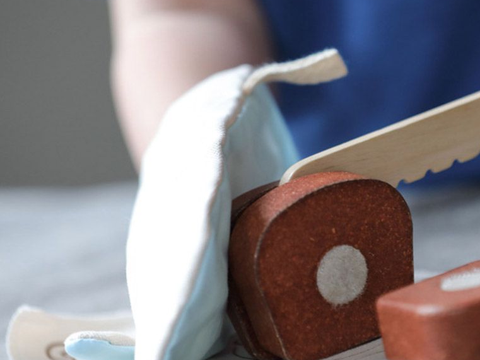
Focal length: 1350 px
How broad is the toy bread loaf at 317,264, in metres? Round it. 0.06 m
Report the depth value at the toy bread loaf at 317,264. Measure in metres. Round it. 0.41 m
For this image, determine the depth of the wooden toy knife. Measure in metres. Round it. 0.46 m
